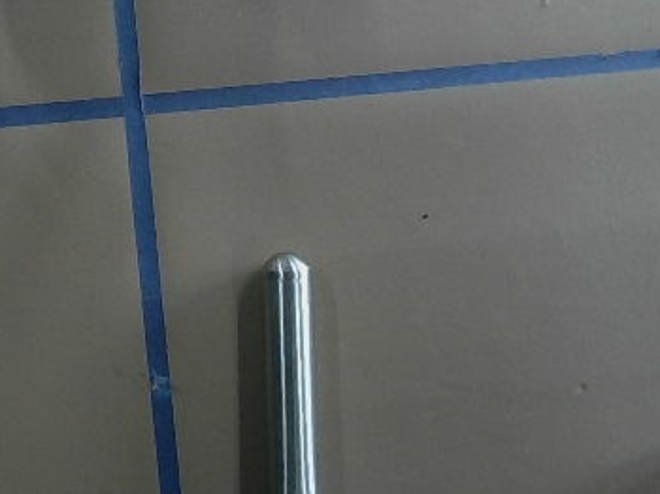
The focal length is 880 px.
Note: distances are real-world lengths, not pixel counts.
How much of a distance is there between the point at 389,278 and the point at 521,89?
113mm

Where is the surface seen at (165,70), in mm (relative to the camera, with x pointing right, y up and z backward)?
(-79, 84, -409)

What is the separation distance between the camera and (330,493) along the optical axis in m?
0.433

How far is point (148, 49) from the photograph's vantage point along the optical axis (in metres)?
0.408

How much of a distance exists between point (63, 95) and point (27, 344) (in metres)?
0.119

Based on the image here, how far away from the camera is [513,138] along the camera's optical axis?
0.438 meters

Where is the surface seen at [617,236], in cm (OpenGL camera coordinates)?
(14.1, 0.6, -44.8)

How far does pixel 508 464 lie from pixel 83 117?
0.266 meters

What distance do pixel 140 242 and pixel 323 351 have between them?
4.03 inches

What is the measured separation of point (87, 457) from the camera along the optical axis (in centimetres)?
41.4

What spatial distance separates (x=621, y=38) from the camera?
17.45 inches

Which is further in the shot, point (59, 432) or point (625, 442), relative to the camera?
point (625, 442)

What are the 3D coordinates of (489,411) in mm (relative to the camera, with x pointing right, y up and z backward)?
(77, -80, -443)

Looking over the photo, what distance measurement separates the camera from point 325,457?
43.2cm

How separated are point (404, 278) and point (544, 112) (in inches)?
4.21

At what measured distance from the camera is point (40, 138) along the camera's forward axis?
402 mm

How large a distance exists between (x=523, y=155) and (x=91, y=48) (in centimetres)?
21.6

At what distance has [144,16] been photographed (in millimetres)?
406

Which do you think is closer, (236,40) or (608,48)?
(236,40)

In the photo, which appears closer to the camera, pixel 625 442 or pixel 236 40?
pixel 236 40

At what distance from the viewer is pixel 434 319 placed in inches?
17.19
